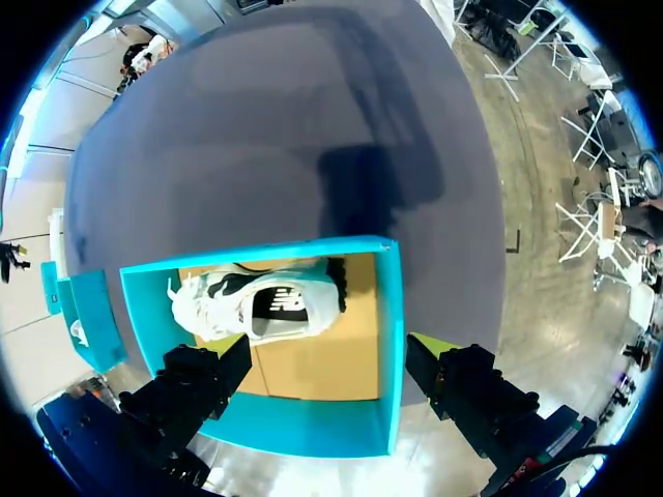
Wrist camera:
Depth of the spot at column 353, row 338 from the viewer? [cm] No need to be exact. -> The distance between the lens and the spot at column 353, row 338 is 32cm.
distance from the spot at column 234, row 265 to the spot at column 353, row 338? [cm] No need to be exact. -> In the real scene, the spot at column 234, row 265 and the spot at column 353, row 338 are separated by 22cm, point to point.
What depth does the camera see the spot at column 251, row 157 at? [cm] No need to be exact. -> The range from the camera to the spot at column 251, row 157 is 32cm.
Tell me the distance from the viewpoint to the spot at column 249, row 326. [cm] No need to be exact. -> From the look of it, the spot at column 249, row 326 is 22cm from the camera.
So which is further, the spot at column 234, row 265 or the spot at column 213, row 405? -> Of the spot at column 234, row 265 and the spot at column 213, row 405, the one farther from the camera is the spot at column 234, row 265.
